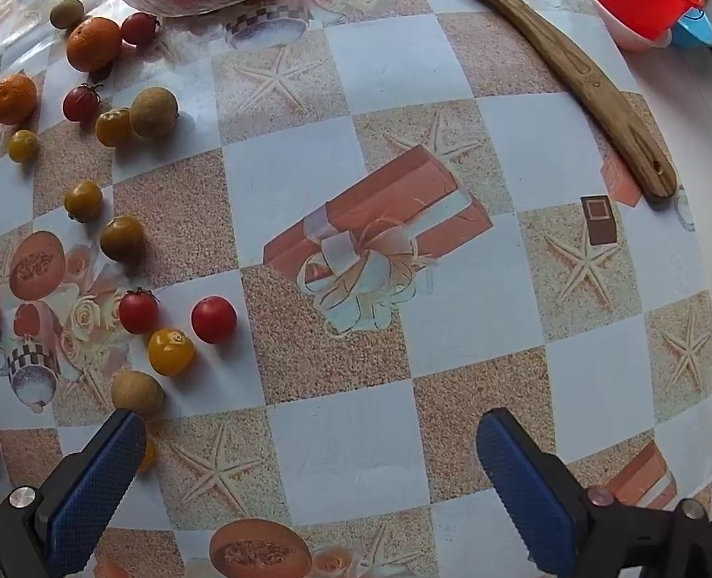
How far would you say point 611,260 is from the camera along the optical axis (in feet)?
0.558

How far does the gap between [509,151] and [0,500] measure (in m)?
0.385

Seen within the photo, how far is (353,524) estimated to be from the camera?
0.525 ft

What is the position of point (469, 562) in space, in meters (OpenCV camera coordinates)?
(0.060, 0.133, 0.154)

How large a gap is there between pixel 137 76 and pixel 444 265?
20.3cm

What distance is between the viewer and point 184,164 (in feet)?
0.581

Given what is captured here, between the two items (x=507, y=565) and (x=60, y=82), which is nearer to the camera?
(x=507, y=565)

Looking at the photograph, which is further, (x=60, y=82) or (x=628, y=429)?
(x=60, y=82)

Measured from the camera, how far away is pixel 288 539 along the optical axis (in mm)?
159

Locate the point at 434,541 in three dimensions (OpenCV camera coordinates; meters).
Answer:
(0.041, 0.119, 0.157)

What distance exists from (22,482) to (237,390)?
174 millimetres

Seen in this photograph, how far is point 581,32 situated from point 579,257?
0.493ft

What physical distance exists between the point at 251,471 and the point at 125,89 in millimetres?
224

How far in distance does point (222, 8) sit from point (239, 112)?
8.7 centimetres

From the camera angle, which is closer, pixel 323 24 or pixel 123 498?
pixel 123 498

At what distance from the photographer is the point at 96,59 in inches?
6.61

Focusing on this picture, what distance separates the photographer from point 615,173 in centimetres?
17.4

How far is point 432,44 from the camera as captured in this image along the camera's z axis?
18.2cm

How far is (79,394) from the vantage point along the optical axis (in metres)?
0.166

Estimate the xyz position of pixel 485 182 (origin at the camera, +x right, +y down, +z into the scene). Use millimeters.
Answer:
(62, -50, 175)

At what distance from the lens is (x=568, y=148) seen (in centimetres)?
17.6
